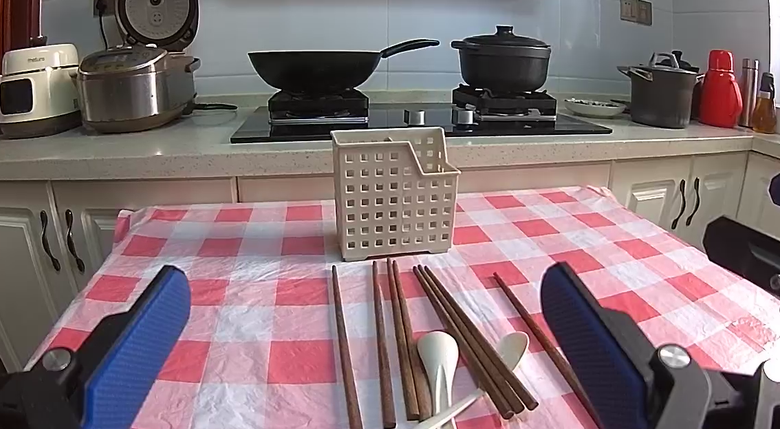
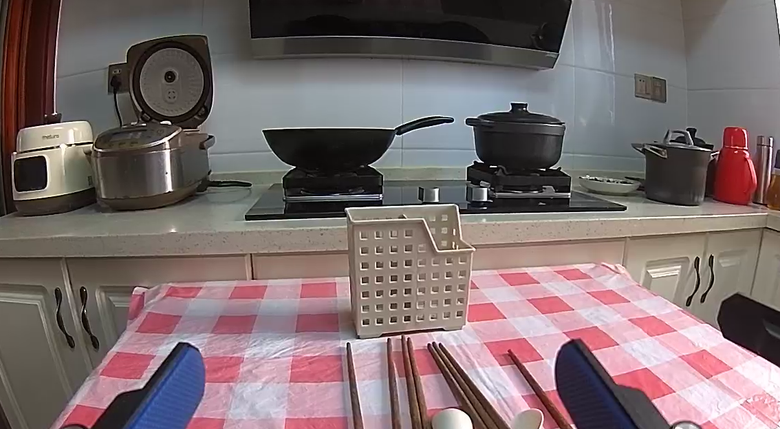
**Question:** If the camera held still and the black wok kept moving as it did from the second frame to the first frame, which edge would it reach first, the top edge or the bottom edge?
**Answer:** the top edge

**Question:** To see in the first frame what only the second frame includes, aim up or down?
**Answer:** up

